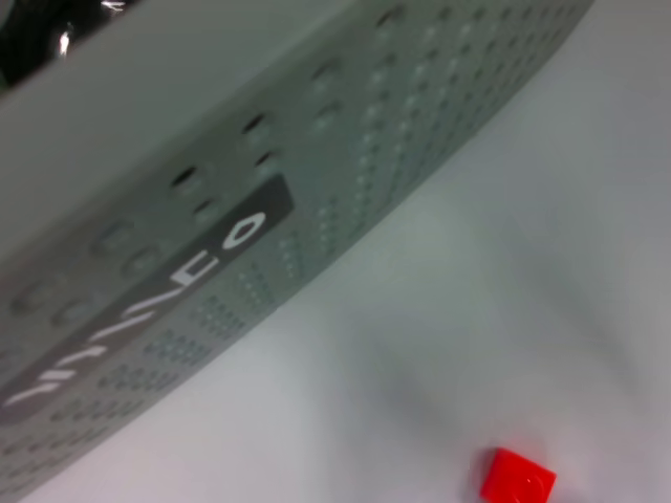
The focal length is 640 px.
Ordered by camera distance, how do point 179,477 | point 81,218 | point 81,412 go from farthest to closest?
point 179,477 > point 81,412 > point 81,218

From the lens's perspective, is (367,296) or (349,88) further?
(367,296)

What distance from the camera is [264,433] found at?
0.191 m

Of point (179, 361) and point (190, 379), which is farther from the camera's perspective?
point (190, 379)

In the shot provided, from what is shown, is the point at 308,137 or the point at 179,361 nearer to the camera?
the point at 308,137

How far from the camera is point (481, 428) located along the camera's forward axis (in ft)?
0.629

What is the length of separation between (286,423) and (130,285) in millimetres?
117

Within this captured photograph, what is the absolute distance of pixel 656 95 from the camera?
21.3cm

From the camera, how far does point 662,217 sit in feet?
0.671

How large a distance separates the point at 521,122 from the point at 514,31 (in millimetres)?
87

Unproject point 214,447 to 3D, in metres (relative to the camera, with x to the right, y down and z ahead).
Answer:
(-0.034, 0.057, 0.191)

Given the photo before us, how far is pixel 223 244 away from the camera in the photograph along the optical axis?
0.098 m

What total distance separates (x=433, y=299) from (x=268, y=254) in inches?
3.51

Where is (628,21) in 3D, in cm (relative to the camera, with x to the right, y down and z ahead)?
(10.1, -7.9, 21.8)

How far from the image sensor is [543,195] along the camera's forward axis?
0.206 m

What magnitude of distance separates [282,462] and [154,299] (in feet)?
0.357

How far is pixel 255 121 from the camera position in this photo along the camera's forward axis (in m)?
0.070

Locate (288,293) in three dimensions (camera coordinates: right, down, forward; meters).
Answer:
(-0.011, 0.011, 0.176)

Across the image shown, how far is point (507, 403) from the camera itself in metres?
0.193

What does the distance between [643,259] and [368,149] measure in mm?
128

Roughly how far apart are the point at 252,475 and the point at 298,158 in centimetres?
12.7

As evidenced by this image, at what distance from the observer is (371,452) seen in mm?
190

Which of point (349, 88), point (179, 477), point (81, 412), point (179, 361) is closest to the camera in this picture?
point (349, 88)
